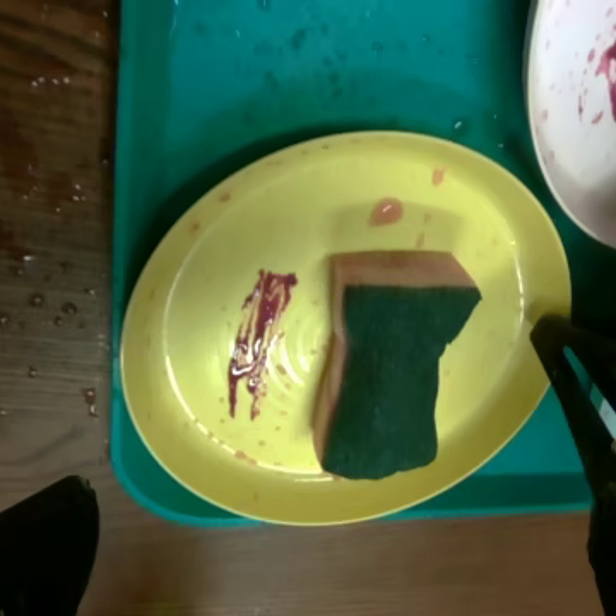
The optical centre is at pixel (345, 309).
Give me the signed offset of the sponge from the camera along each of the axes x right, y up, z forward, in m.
(0.022, 0.006, 0.205)

